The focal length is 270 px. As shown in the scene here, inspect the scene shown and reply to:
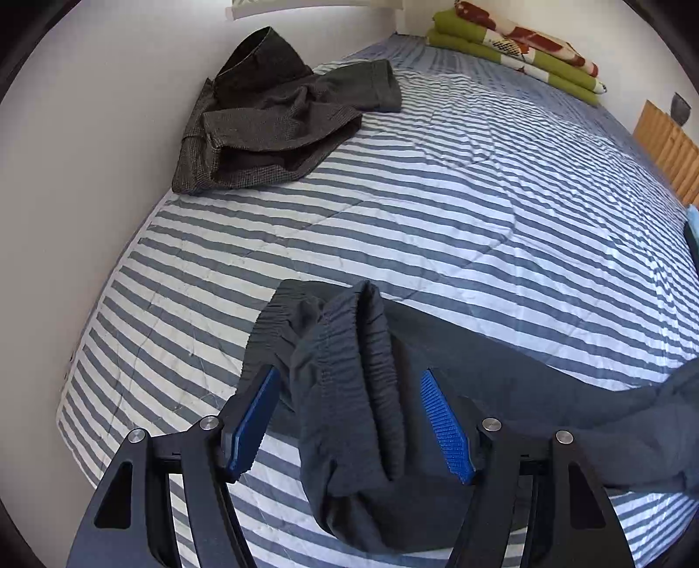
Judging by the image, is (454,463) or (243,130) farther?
(243,130)

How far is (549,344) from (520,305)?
0.143 ft

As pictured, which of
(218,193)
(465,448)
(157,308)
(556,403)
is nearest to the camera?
(465,448)

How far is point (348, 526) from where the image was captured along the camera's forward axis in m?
0.120

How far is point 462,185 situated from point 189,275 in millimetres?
304

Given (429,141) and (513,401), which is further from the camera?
(429,141)

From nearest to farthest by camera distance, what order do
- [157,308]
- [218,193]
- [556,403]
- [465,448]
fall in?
[465,448] < [556,403] < [157,308] < [218,193]

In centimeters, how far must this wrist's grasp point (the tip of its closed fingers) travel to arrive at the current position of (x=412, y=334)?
7.2

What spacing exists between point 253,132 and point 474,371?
342mm

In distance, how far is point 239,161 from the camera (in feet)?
0.834

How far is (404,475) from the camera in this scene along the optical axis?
0.137 metres

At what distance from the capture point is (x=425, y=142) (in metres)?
0.320

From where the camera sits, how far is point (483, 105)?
1.366ft

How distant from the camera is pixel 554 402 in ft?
0.485

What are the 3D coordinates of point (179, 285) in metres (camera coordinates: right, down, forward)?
(-0.165, -0.008, 0.222)

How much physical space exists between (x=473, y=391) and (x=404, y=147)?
0.298m

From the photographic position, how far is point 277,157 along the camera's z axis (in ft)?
0.883

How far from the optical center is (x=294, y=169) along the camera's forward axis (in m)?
0.282

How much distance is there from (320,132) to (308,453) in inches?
13.52

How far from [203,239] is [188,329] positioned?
0.333 ft

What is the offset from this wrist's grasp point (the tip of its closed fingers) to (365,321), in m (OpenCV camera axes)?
(0.009, -0.017, 0.042)

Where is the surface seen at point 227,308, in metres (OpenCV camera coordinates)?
(-0.103, 0.012, 0.208)

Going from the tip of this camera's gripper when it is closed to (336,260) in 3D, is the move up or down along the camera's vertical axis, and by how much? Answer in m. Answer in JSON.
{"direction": "up", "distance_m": 0.064}

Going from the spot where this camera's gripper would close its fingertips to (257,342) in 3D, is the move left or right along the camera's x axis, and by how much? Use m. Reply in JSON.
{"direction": "left", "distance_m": 0.063}

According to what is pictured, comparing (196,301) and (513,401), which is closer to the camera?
(513,401)

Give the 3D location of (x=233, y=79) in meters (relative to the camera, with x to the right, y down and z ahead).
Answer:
(-0.193, -0.353, 0.303)

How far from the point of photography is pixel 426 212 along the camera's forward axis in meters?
0.251
